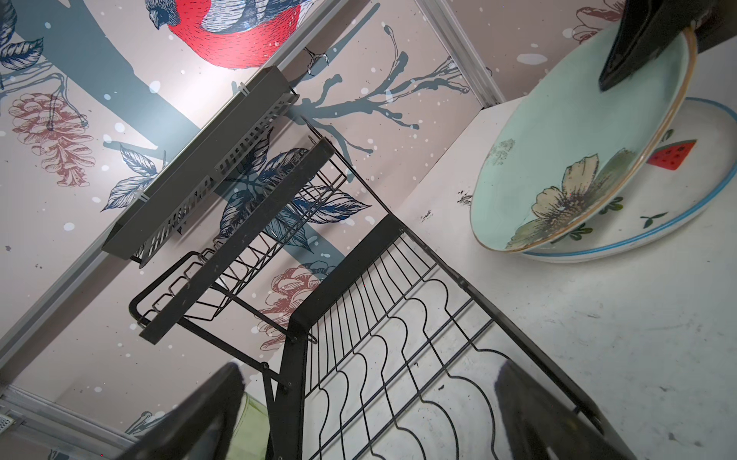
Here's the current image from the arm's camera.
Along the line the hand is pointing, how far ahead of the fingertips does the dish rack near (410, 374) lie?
About 12.4 centimeters
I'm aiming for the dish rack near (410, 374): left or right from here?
Right
